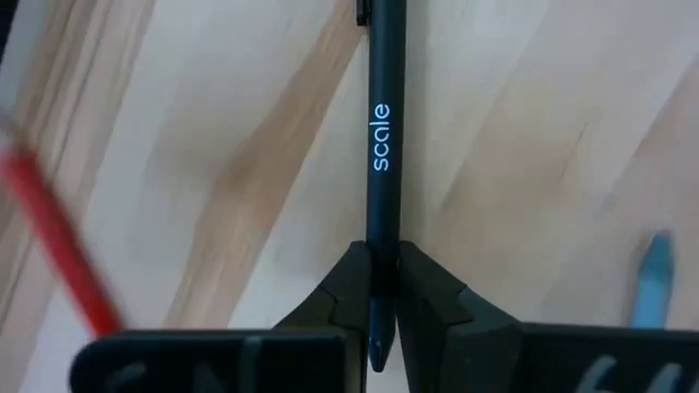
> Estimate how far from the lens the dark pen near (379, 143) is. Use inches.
3.8 inches or so.
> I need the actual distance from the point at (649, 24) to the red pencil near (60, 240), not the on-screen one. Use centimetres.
Around 18.9 centimetres.
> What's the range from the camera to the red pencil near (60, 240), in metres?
Maybe 0.113 metres.
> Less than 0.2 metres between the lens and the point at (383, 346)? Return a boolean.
true
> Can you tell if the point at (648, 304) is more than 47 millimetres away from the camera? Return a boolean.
true
